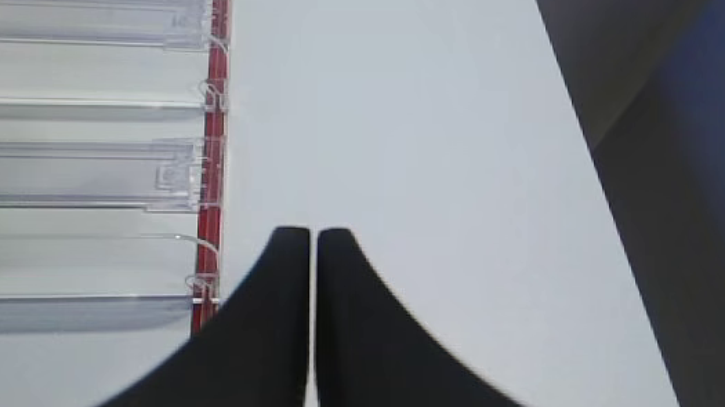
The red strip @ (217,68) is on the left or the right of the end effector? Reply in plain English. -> It's left for the red strip @ (217,68).
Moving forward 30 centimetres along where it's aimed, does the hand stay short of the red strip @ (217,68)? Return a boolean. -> false
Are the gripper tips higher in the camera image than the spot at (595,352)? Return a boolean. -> True.
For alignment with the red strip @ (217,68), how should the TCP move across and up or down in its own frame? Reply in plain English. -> You'd move 5.6 centimetres left and 4.2 centimetres down.
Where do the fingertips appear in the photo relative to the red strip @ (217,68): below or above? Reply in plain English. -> The fingertips appear below the red strip @ (217,68) in the photo.
